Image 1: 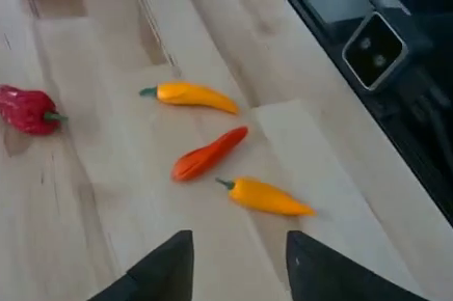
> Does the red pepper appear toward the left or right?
Left
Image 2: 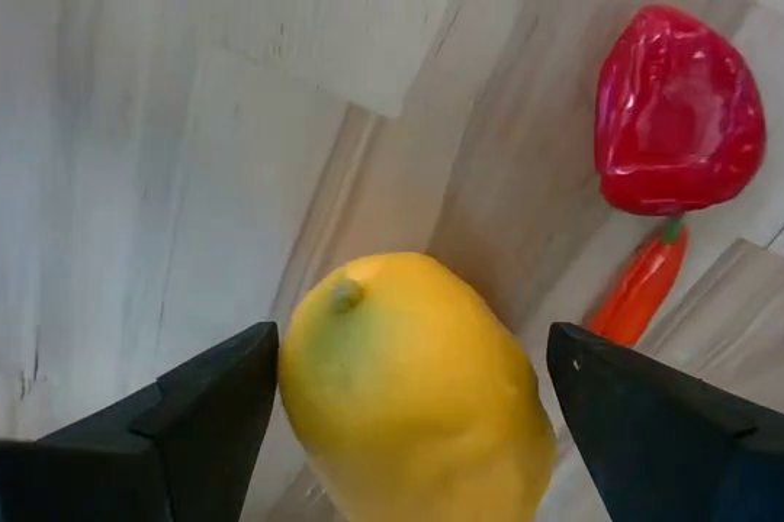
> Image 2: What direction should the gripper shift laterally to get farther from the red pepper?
Left
